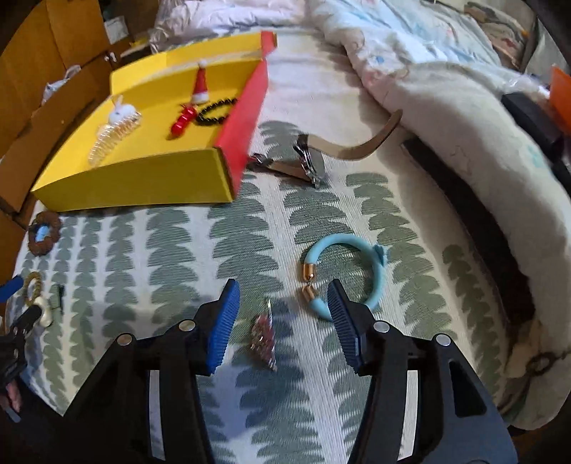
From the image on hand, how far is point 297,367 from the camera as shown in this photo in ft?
0.42

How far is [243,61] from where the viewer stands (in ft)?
0.88

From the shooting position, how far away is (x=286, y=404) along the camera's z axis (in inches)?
4.49

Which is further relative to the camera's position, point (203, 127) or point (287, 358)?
point (203, 127)

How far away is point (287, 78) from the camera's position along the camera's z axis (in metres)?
0.32

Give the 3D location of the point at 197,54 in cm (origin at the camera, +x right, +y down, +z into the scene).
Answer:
(-22.4, -46.7, 42.0)

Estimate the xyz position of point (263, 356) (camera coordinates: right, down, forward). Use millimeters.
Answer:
(-12, 84, 128)

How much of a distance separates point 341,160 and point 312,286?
0.13 metres

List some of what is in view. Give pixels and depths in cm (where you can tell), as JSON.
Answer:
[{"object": "glittery red clip", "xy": [263, 337], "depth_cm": 13.2}, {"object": "blue bangle", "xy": [351, 275]}, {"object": "folded duvet", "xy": [481, 142]}]

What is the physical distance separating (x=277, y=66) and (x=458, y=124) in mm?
348

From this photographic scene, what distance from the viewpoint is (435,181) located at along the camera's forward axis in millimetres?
215

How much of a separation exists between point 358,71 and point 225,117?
0.26 metres

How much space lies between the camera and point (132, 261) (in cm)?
16.8

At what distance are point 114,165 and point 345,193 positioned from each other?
202 mm

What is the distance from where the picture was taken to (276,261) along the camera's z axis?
162 mm

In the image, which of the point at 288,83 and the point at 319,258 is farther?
the point at 288,83

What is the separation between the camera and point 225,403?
0.12 m

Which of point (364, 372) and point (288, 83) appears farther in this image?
point (288, 83)
